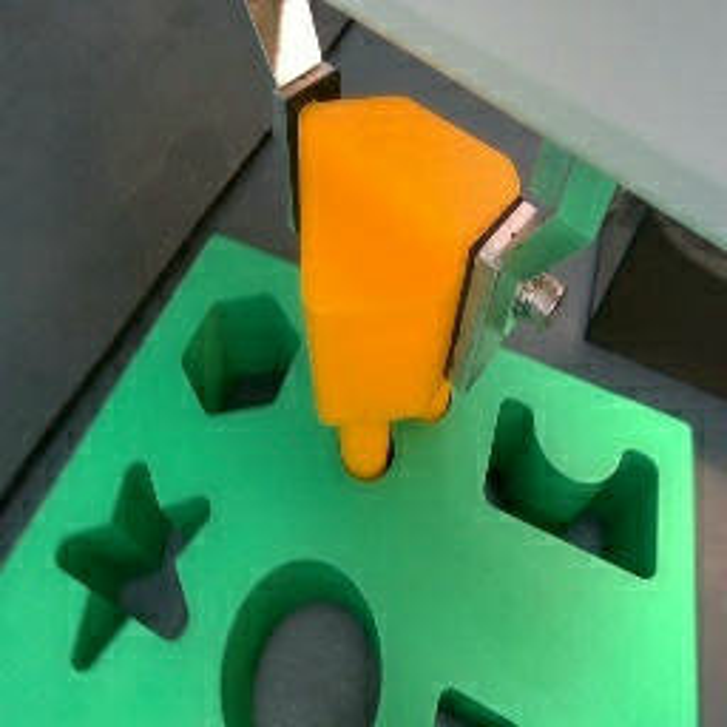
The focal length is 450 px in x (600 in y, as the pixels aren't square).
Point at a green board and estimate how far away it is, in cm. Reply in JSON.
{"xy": [523, 558], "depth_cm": 15.7}
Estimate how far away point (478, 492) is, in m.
0.168
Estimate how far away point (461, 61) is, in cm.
7.6
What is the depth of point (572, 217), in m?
0.095
